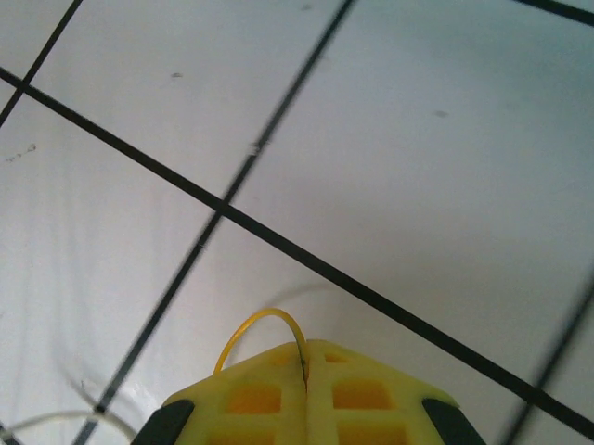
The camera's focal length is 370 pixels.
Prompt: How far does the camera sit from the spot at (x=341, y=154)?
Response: 11.2 centimetres from the camera.

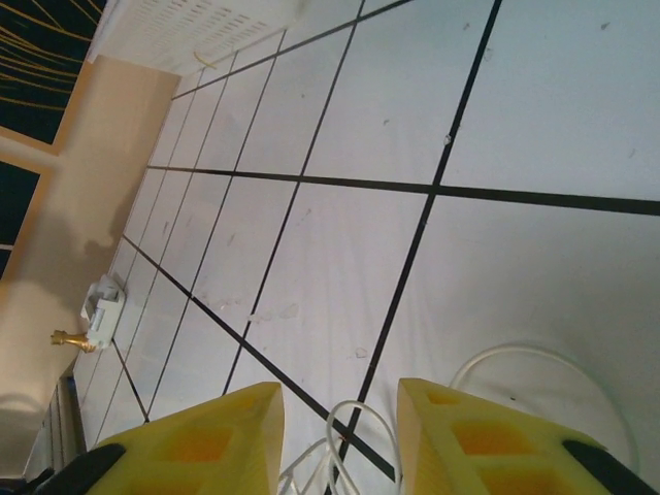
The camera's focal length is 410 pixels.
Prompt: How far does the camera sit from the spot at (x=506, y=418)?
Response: 7.1 centimetres from the camera.

